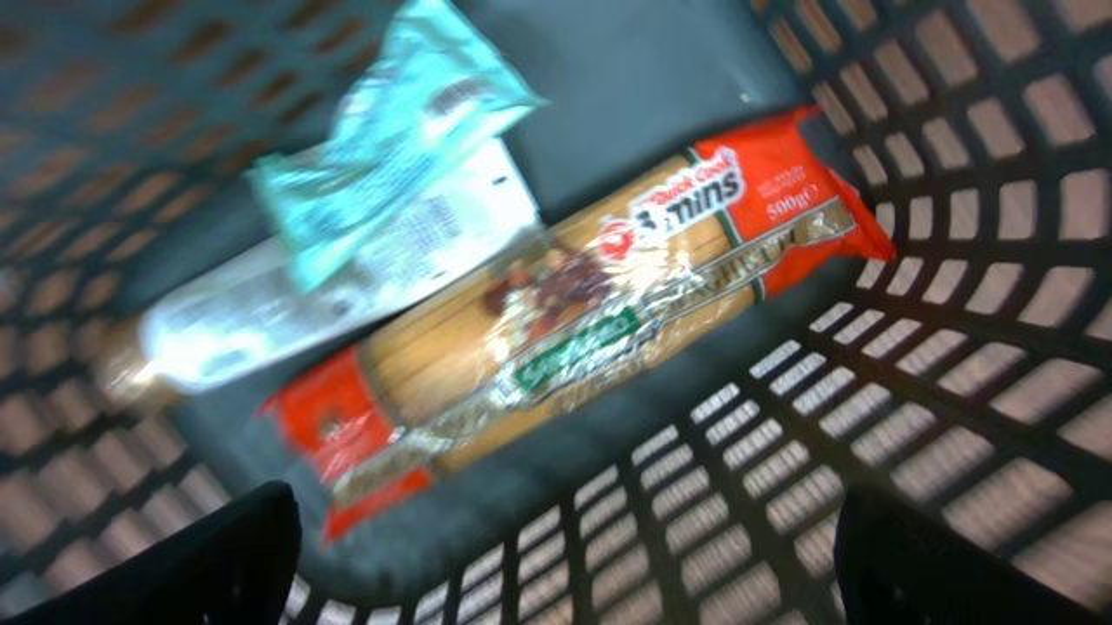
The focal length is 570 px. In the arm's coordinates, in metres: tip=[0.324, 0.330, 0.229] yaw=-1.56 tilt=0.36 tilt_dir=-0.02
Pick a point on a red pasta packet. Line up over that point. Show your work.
Red pasta packet: pixel (574, 330)
Where the gripper would land: (550, 352)
Gap right in the image ~ 0.010 m
Gap up in the image ~ 0.011 m
Image right, in the arm's axes = (cos(yaw), sin(yaw)) = (cos(-1.56), sin(-1.56)) = (0.011, -1.000)
Image up, in the arm's axes = (-sin(yaw), cos(yaw)) = (1.000, 0.011)
Move = gap right * image right + gap up * image up = 0.010 * (0.011, -1.000) + 0.011 * (1.000, 0.011) = (0.011, -0.010) m
Target = tip + move = (0.324, 0.330) + (0.011, -0.010) = (0.335, 0.320) m
Length of the move = sqrt(0.011**2 + (-0.010)**2) = 0.015 m
Already lined up (within 0.02 m)? 0.015 < 0.02, so yes
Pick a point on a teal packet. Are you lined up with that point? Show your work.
Teal packet: pixel (400, 148)
Where the gripper would land: (550, 352)
Gap right in the image ~ -0.066 m
Gap up in the image ~ 0.090 m
Image right, in the arm's axes = (cos(yaw), sin(yaw)) = (cos(-1.56), sin(-1.56)) = (0.011, -1.000)
Image up, in the arm's axes = (-sin(yaw), cos(yaw)) = (1.000, 0.011)
Move = gap right * image right + gap up * image up = -0.066 * (0.011, -1.000) + 0.090 * (1.000, 0.011) = (0.089, 0.067) m
Target = tip + move = (0.324, 0.330) + (0.089, 0.067) = (0.413, 0.397) m
Length of the move = sqrt(0.089**2 + 0.067**2) = 0.111 m
Lined up (within 0.02 m)? 0.111 >= 0.02, so no
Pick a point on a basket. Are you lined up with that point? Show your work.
Basket: pixel (973, 400)
Where the gripper would land: (550, 352)
Gap right in the image ~ 0.131 m
Gap up in the image ~ 0.001 m
Image right, in the arm's axes = (cos(yaw), sin(yaw)) = (cos(-1.56), sin(-1.56)) = (0.011, -1.000)
Image up, in the arm's axes = (-sin(yaw), cos(yaw)) = (1.000, 0.011)
Move = gap right * image right + gap up * image up = 0.131 * (0.011, -1.000) + 0.001 * (1.000, 0.011) = (0.002, -0.131) m
Target = tip + move = (0.324, 0.330) + (0.002, -0.131) = (0.326, 0.199) m
Length of the move = sqrt(0.002**2 + (-0.131)**2) = 0.131 m
Lined up (within 0.02 m)? 0.131 >= 0.02, so no
